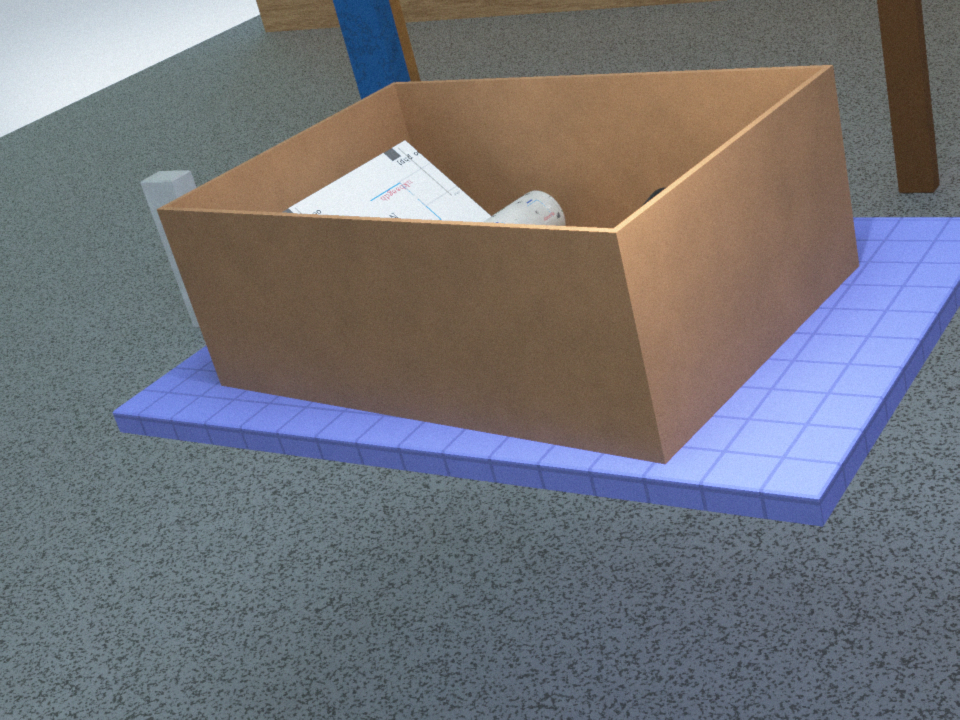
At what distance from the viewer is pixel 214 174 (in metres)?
4.792

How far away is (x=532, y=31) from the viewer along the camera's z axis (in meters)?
5.584

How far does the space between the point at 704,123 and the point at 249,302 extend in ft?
1.717

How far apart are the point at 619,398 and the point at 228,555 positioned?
4.691 feet

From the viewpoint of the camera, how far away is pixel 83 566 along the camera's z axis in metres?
2.532

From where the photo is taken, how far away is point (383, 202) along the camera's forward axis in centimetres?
156.8

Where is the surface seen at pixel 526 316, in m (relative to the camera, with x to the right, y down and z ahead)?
(0.041, -0.038, 1.192)

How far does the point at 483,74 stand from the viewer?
202.31 inches

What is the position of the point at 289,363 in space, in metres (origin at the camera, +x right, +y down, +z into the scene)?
(-0.204, 0.004, 1.451)

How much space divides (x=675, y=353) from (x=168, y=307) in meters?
2.713

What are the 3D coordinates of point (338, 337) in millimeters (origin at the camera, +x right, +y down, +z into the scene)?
(-144, -23, 1375)

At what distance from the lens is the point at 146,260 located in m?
4.099

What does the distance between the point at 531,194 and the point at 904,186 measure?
1.836 metres

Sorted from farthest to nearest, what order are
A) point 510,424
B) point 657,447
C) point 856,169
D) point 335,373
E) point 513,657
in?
point 856,169 → point 513,657 → point 335,373 → point 510,424 → point 657,447

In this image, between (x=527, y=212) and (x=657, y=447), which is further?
(x=527, y=212)

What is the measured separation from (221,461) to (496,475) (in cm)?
161.2

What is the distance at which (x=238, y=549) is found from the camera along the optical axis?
2.451 m

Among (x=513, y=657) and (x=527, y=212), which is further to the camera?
(x=513, y=657)

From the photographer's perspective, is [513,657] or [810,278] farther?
[513,657]

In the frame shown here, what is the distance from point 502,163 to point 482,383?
0.473m

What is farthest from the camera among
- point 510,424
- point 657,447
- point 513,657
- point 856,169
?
point 856,169

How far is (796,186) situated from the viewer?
1306 millimetres

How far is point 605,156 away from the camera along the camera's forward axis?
1561 mm
